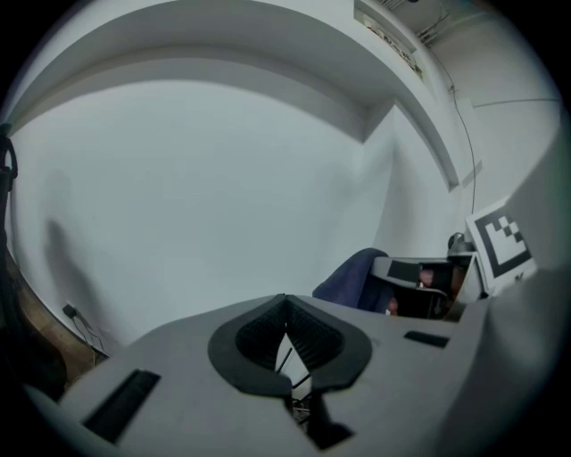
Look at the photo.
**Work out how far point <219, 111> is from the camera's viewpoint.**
234 millimeters

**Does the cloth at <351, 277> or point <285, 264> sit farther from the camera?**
point <285, 264>

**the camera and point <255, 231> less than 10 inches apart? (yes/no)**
no

